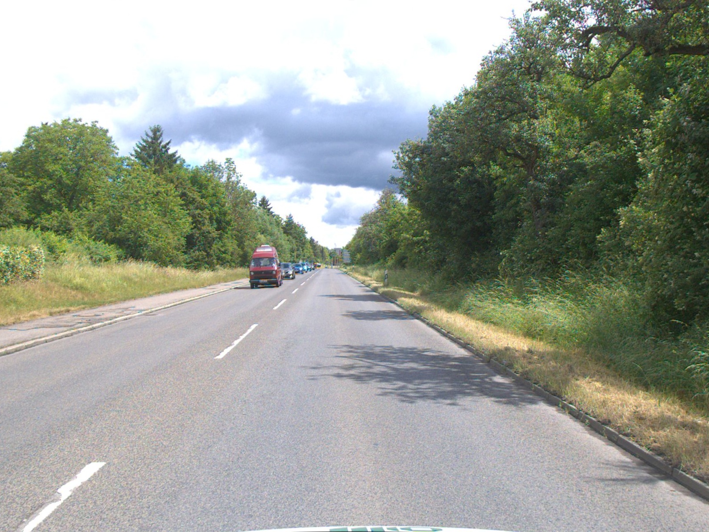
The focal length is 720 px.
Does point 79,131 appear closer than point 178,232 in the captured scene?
No

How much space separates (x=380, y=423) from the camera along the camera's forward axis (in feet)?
22.4

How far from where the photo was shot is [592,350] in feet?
40.3

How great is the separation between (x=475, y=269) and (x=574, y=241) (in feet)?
40.0

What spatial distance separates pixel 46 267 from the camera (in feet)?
112

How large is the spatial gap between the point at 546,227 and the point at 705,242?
1063 cm

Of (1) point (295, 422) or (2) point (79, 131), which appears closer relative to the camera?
(1) point (295, 422)

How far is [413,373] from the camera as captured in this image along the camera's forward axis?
10.2m

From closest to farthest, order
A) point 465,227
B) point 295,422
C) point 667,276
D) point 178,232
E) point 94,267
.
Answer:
point 295,422
point 667,276
point 465,227
point 94,267
point 178,232

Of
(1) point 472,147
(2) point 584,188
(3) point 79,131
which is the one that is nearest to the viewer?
(2) point 584,188

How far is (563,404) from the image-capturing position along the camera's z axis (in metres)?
7.84

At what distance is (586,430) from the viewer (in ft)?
22.3

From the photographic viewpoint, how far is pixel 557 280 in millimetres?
21242

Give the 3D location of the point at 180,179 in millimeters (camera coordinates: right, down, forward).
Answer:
(-15641, -7431, 64239)

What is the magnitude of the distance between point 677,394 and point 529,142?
1289 cm

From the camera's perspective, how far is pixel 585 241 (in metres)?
20.3

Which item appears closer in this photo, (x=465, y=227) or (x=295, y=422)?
(x=295, y=422)

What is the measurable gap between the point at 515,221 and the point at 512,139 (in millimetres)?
4197

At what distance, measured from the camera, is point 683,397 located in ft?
28.9

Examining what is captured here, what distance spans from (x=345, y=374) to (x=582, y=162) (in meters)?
15.2

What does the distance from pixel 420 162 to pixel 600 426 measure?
27.4 m

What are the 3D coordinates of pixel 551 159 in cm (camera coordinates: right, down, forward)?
(679, -349, 2474)

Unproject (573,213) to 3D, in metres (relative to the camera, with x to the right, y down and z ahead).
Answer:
(6.13, -1.41, 20.11)
